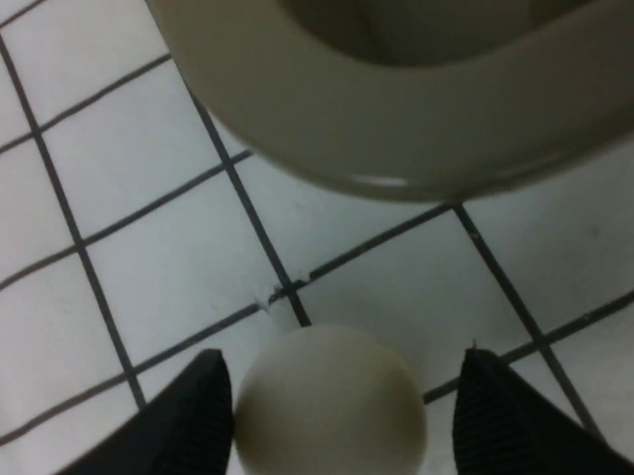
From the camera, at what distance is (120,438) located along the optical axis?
0.276 feet

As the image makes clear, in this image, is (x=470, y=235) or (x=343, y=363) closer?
(x=343, y=363)

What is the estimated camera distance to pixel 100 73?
179mm

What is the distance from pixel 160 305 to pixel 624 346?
11.4 cm

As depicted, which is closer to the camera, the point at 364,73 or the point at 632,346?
the point at 364,73

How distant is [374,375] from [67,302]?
97 mm

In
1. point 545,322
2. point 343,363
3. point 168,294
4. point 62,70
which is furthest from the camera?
point 62,70

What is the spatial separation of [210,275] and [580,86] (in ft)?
0.384

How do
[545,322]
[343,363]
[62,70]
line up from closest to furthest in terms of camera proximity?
[343,363] → [545,322] → [62,70]

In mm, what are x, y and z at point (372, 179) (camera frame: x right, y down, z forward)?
(6, -6, 60)

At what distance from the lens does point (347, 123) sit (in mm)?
62

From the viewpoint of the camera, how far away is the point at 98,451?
81 millimetres

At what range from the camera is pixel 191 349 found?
0.513 feet

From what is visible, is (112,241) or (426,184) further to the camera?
(112,241)

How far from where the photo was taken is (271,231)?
6.19 inches

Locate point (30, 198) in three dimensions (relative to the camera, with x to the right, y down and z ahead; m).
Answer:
(-0.083, -0.011, 0.176)

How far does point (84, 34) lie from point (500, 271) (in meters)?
0.140

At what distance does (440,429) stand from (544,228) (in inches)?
2.10

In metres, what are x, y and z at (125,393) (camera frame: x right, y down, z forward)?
(-0.050, 0.041, 0.158)

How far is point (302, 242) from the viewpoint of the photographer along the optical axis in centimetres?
15.5

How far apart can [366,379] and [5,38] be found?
15.8cm

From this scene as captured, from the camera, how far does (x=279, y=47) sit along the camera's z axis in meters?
0.064

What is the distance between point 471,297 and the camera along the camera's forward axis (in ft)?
0.466
